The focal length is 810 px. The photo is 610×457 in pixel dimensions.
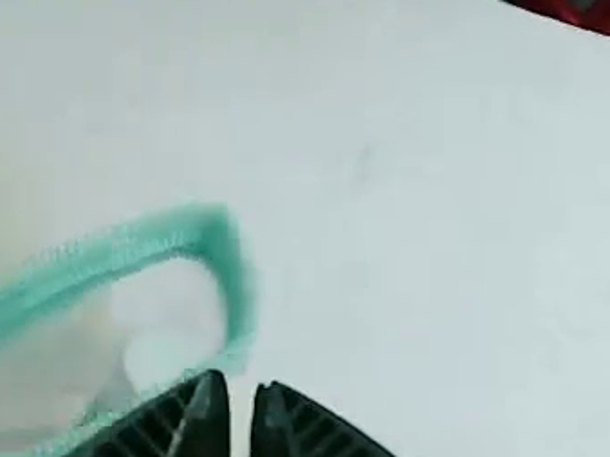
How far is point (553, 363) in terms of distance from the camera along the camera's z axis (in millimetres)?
387

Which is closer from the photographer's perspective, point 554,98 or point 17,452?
point 17,452

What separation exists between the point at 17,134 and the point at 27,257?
0.062 meters

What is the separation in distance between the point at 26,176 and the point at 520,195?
0.794 ft

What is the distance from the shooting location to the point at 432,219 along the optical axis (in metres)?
0.404

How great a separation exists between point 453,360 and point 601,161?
142 mm

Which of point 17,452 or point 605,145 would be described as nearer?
point 17,452

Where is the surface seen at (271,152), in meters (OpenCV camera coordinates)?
(-0.016, -0.037, 0.401)

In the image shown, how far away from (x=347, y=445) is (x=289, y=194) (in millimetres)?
281

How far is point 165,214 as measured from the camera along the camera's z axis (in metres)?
0.377

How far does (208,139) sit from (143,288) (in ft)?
0.270

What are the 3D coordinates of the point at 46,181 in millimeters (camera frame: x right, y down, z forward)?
(-119, -22, 371)

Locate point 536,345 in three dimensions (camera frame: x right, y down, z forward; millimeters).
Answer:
(110, 56, 389)

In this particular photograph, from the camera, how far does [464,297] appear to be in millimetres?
391

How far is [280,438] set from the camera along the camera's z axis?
12.4 centimetres

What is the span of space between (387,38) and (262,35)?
6.7 cm

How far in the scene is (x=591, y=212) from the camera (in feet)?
1.390

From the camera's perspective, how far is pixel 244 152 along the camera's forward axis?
0.398 m

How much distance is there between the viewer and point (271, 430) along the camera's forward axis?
12.6 centimetres

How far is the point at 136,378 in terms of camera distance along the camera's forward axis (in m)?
0.345
